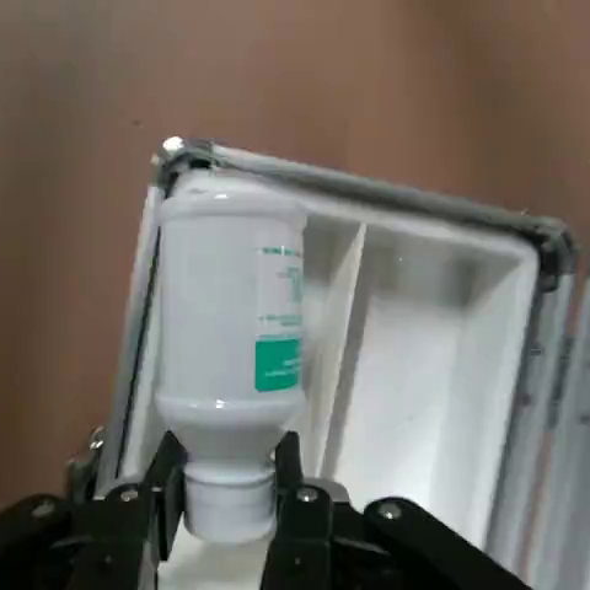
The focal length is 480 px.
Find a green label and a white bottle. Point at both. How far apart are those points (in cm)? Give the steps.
Green label: at (278, 355), depth ≈ 13.4 cm
White bottle: at (229, 392), depth ≈ 12.9 cm
Gap across the image ≈ 1.6 cm
Depth gap = 13.4 - 12.9 = 0.5 cm
Total distance = √(gap across the image² + depth gap²) = √(1.6² + 0.5²) = 1.7 cm
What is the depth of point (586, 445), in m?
0.174
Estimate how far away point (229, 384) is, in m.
0.129
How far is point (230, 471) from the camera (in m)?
0.134
